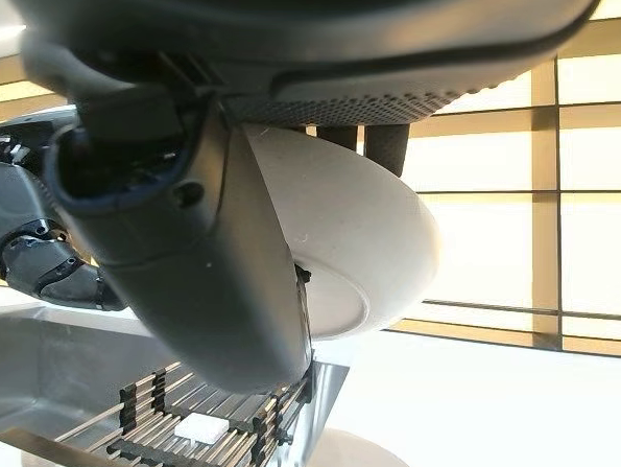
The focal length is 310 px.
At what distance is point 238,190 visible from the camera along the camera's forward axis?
0.060 metres

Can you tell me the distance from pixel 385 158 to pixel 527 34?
3.00 inches

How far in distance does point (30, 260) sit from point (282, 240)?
186 millimetres

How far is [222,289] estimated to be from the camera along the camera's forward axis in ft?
0.197

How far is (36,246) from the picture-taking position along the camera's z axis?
0.186 meters

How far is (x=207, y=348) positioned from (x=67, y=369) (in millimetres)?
905

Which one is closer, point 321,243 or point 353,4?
point 353,4

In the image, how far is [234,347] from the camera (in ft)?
0.224

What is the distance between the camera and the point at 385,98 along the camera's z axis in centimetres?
6.7

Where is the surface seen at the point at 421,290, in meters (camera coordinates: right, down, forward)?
(0.041, 0.021, 0.117)

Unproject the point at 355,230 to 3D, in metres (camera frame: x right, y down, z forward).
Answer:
(0.015, -0.001, 0.104)

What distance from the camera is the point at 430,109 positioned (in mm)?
79

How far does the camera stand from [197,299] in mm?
60

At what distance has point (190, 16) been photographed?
40 millimetres

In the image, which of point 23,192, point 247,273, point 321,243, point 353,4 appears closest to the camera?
point 353,4

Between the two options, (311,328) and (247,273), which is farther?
(311,328)

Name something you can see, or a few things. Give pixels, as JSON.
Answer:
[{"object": "small white block", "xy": [200, 426]}]
